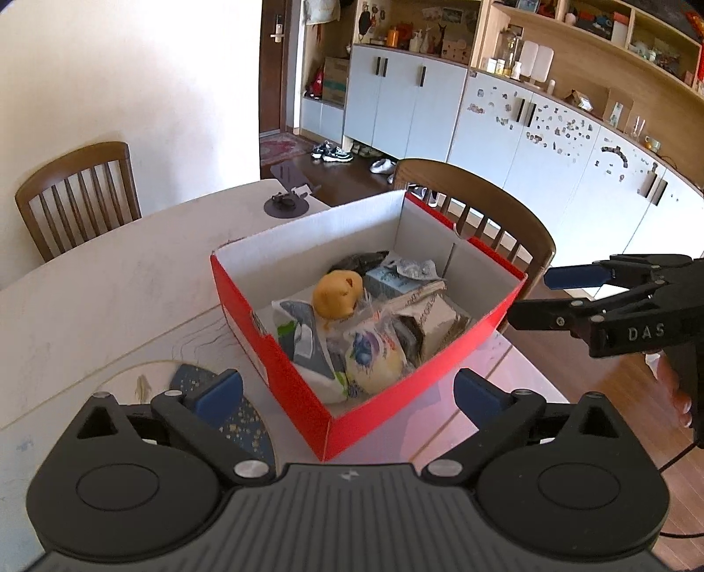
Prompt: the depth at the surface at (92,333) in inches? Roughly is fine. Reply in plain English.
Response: It's 14 inches away.

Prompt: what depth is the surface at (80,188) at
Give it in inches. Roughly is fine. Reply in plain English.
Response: It's roughly 33 inches from the lens.

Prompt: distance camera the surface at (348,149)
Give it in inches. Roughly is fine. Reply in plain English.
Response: I'd say 105 inches.

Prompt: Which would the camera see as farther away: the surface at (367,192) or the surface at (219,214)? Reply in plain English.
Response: I think the surface at (367,192).

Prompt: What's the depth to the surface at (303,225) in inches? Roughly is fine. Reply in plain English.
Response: Around 15 inches.

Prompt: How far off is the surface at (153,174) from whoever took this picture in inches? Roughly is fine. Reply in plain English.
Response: 41 inches.

